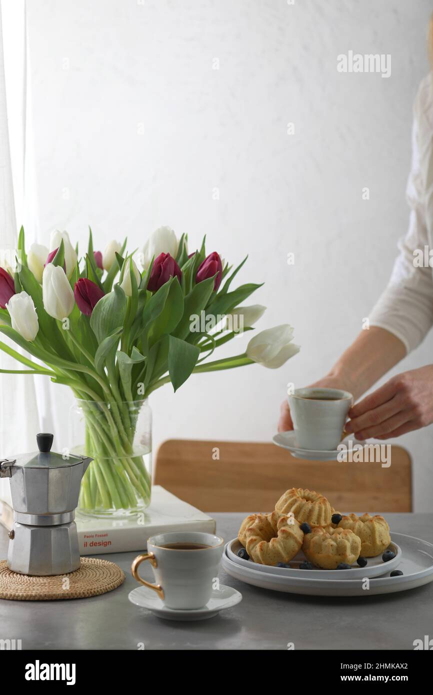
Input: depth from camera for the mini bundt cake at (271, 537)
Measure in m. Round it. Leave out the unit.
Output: 1.4
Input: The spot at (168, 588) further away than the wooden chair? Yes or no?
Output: no
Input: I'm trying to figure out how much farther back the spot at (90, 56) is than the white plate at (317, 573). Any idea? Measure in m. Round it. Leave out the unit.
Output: 1.3
